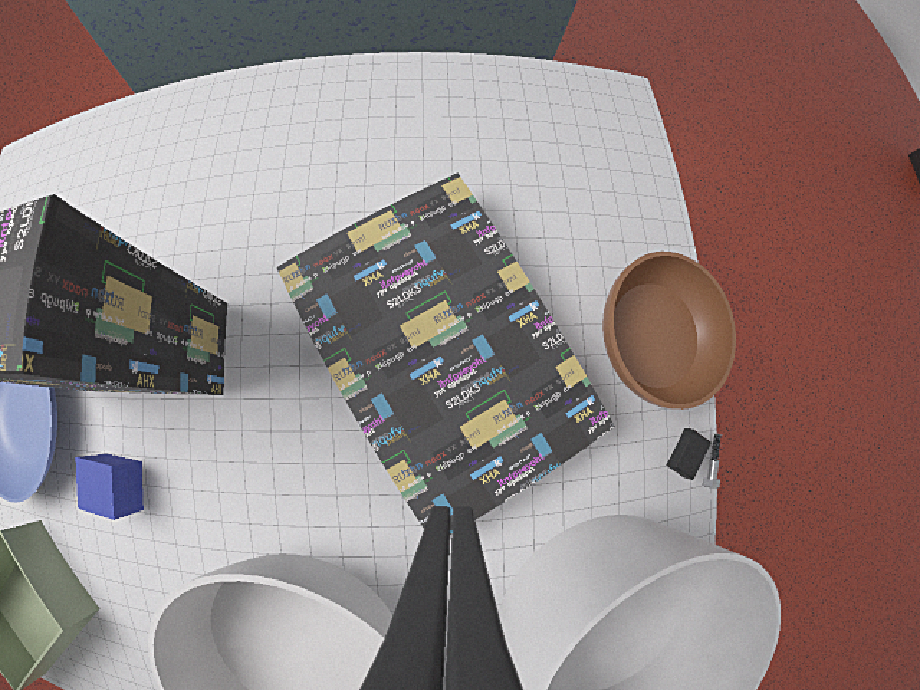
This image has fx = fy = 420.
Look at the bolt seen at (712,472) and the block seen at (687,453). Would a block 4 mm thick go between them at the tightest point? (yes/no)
Yes
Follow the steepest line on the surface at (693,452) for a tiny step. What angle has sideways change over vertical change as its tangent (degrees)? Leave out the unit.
89
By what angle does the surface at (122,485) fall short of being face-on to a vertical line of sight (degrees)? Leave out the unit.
90
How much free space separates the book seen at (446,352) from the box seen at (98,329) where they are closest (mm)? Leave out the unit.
47
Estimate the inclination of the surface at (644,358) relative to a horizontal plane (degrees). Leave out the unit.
0
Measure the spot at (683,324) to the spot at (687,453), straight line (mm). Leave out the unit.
94
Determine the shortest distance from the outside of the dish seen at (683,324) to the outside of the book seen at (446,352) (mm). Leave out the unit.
23
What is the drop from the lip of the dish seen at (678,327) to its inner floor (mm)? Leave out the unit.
28
